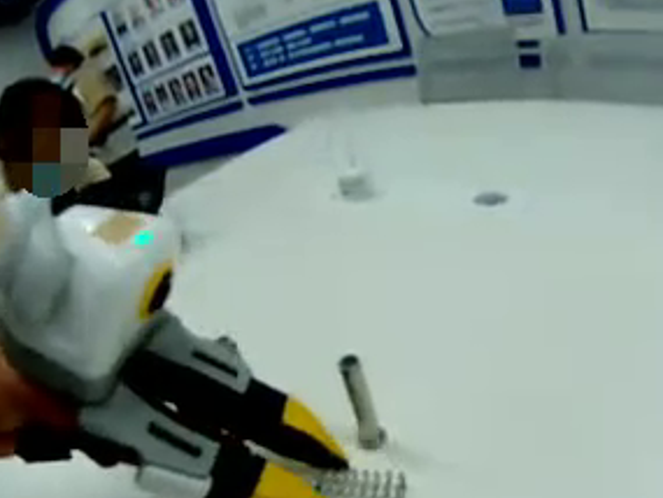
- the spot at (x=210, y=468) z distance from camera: 18.9 cm
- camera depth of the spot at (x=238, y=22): 270.9 cm
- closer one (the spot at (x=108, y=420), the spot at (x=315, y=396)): the spot at (x=108, y=420)
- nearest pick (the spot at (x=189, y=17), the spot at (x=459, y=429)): the spot at (x=459, y=429)
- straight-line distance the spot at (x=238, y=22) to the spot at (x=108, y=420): 295.7 cm
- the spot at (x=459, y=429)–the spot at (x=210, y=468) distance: 13.7 cm
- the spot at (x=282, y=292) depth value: 45.1 cm
